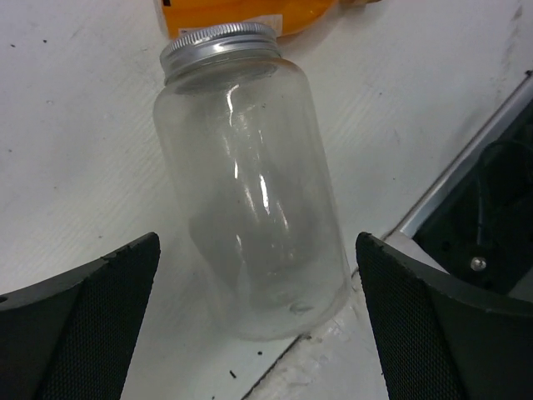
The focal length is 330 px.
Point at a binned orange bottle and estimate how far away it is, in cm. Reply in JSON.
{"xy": [289, 17], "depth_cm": 15.5}
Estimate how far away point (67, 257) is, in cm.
18.7
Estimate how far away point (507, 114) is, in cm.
19.8
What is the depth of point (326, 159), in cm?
19.5
